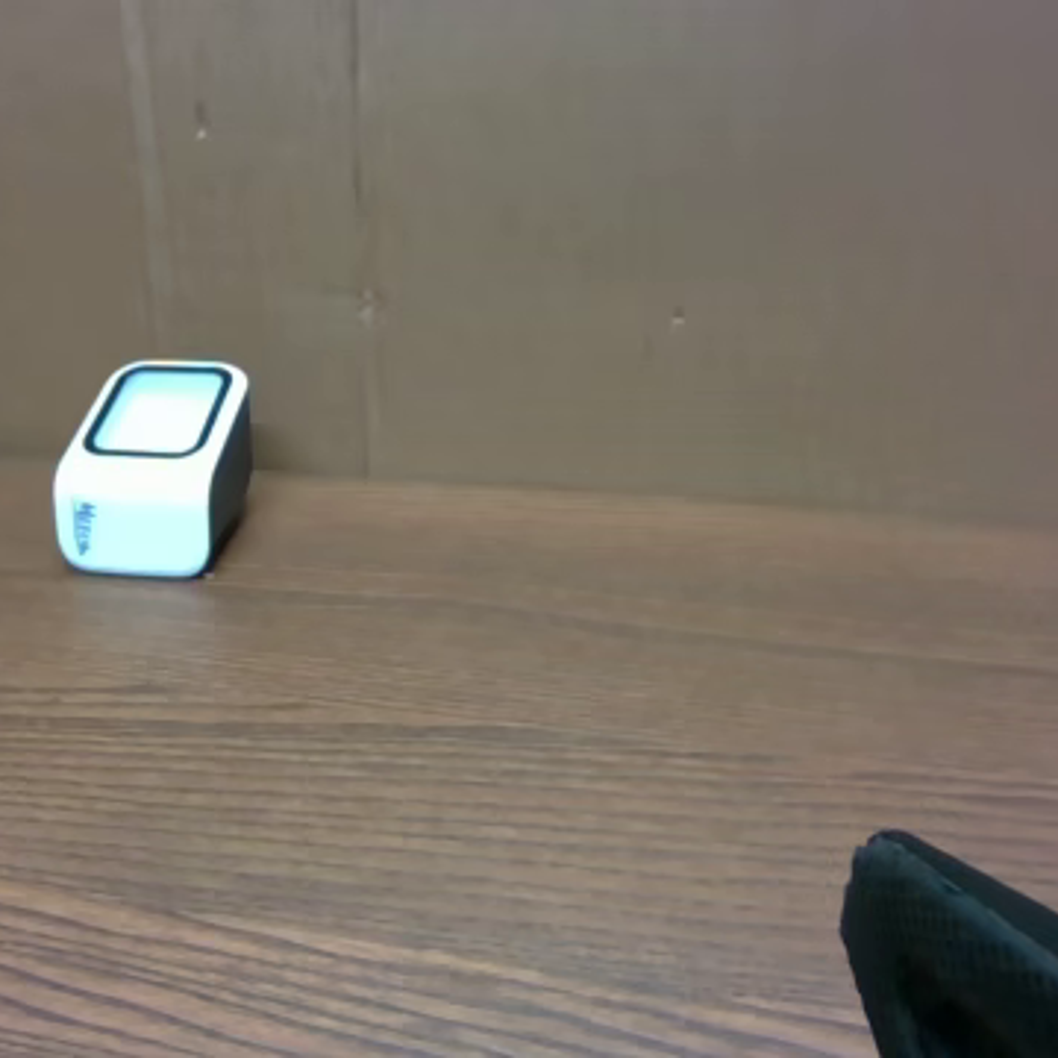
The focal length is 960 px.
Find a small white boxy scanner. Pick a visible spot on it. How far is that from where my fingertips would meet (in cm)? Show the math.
Where the fingertips would meet: at (391, 873), depth ≈ 9.5 cm
Small white boxy scanner: at (157, 459), depth ≈ 52.0 cm
Forward = object depth - fingertip depth = 52.0 - 9.5 = 42.5 cm
Right of the fingertips ≈ -12.9 cm
Down from the fingertips ≈ -6.9 cm
Total distance = √(forward² + right² + down²) = √(42.5² + (-12.9)² + (-6.9)²) = 44.9 cm
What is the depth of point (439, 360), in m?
0.612
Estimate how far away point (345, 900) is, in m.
0.321
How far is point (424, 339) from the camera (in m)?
0.609
